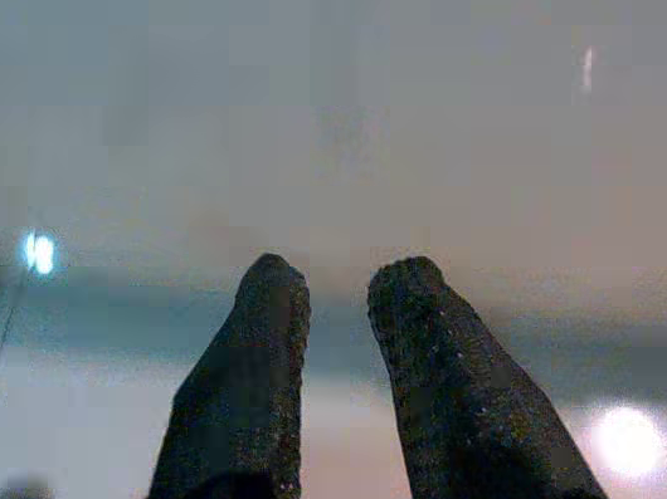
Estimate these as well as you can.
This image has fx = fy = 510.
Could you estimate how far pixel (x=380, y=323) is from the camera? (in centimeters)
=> approx. 10.0 centimetres
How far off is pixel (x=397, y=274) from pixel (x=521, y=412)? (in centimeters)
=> approx. 3.6 centimetres
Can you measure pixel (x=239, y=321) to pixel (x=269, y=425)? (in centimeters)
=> approx. 2.0 centimetres
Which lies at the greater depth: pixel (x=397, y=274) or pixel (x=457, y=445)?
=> pixel (x=397, y=274)
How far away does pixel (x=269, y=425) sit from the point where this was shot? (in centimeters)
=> approx. 6.1 centimetres
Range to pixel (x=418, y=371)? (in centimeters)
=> approx. 8.0 centimetres
